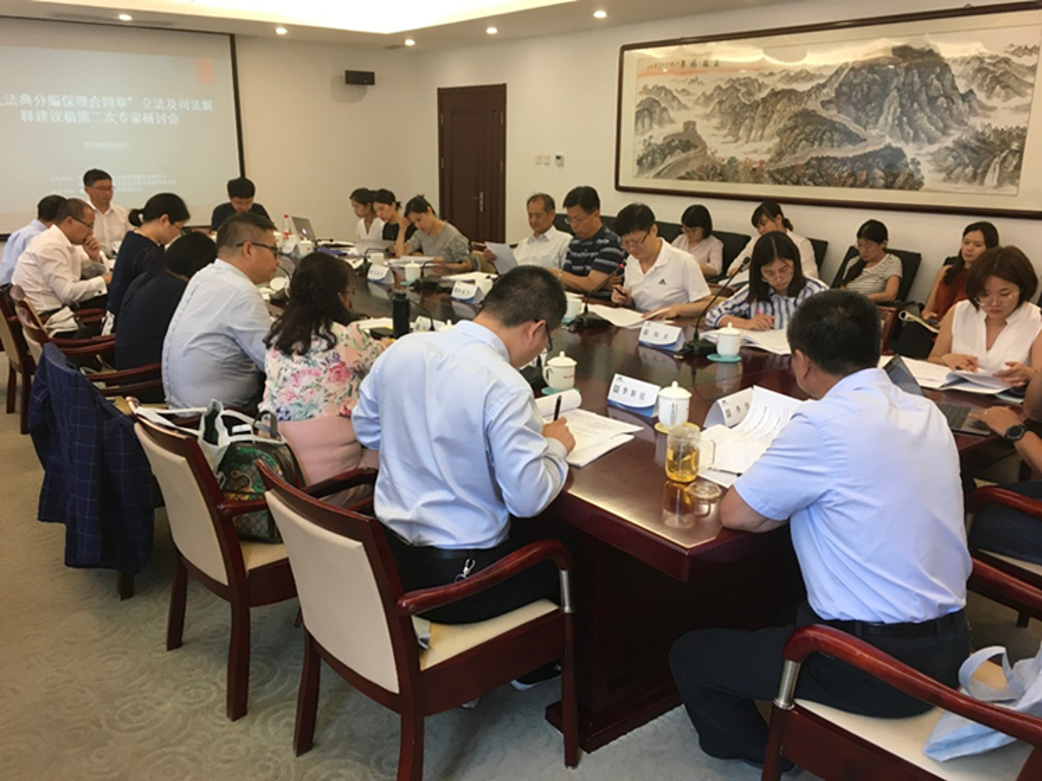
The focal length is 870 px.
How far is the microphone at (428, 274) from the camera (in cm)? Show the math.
Edges: (407, 285), (440, 285)
Actual span across the line of sight ≈ 19.0 cm
Span in the image = 440 − 407 = 33 px
Distance from the camera = focal length × actual span ÷ span in the image = 870 × 19.0 ÷ 33 = 500.9 cm
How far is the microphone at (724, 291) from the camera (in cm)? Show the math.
Edges: (743, 262), (706, 358)
Actual span across the line of sight ≈ 42.6 cm
Span in the image = √((743 − 706)² + (358 − 262)²) = 103 px
Distance from the camera = focal length × actual span ÷ span in the image = 870 × 42.6 ÷ 103 = 359.8 cm
